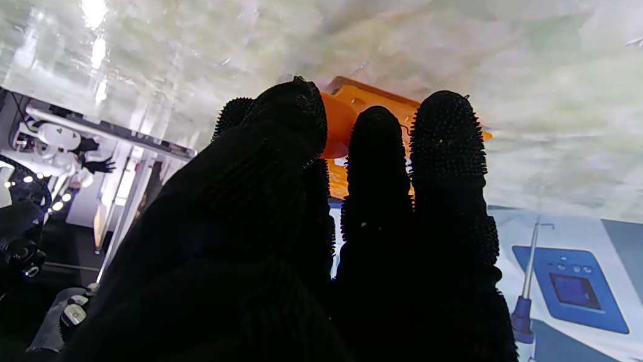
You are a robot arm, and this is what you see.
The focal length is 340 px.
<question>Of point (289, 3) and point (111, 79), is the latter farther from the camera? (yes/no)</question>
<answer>Yes</answer>
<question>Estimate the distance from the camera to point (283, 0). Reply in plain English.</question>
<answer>In this image, the depth of point (283, 0) is roughly 5.5 inches.</answer>
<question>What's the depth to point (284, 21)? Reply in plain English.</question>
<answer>The camera depth at point (284, 21) is 6.1 inches.</answer>
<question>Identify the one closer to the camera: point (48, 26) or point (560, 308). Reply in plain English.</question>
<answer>Of point (48, 26) and point (560, 308), the lower depth value goes to point (48, 26).</answer>
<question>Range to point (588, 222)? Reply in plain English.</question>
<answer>From the look of it, point (588, 222) is 19.9 inches from the camera.</answer>
